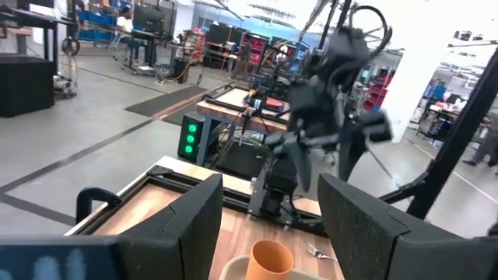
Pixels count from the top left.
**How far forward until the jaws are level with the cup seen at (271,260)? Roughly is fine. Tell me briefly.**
Looks like 273 mm.

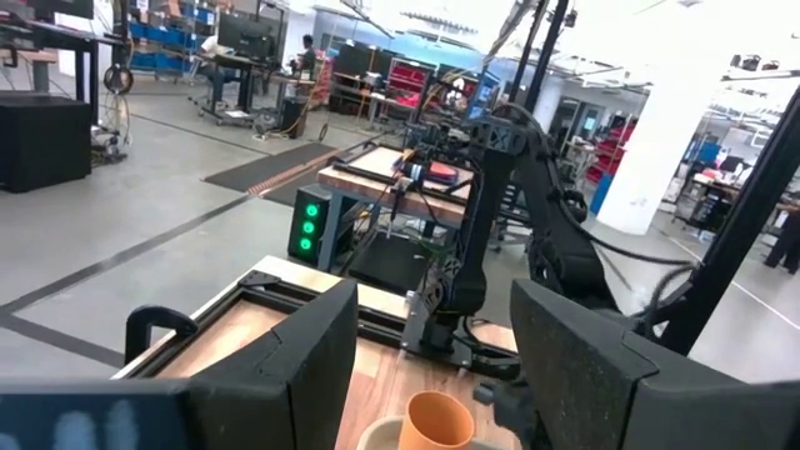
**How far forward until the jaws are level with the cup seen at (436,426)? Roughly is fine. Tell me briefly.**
Looks like 263 mm.

